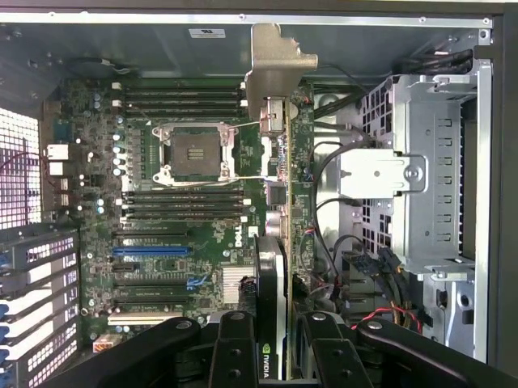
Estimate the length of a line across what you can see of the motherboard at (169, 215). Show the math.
True size ≈ 29.1 cm
Opposite edges: (70, 215), (311, 215)
Size in pixels = 311 − 70 = 241 px
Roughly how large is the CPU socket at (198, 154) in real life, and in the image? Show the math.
True size ≈ 8.6 cm
Opposite edges: (159, 154), (231, 154)
Size in pixels = 231 − 159 = 72 px
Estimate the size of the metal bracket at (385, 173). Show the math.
True size ≈ 8.3 cm
Opposite edges: (342, 173), (425, 173)
Size in pixels = 425 − 342 = 83 px
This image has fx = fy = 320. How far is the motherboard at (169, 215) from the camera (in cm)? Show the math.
Depth = focal length × true size ÷ size in pixels = 320 × 29.1 ÷ 241 = 38.6 cm
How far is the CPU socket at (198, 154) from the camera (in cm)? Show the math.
Depth = focal length × true size ÷ size in pixels = 320 × 8.6 ÷ 72 = 38.2 cm
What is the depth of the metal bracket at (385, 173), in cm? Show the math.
Depth = focal length × true size ÷ size in pixels = 320 × 8.3 ÷ 83 = 32.0 cm
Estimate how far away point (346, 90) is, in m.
0.401
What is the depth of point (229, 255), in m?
0.389
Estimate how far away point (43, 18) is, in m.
0.231
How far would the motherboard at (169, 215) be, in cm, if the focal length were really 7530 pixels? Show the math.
Depth = focal length × true size ÷ size in pixels = 7530 × 29.1 ÷ 241 = 909.2 cm
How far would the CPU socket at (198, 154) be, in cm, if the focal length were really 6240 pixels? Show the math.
Depth = focal length × true size ÷ size in pixels = 6240 × 8.6 ÷ 72 = 745.3 cm
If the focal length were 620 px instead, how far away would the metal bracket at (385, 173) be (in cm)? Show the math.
Depth = focal length × true size ÷ size in pixels = 620 × 8.3 ÷ 83 = 62.0 cm
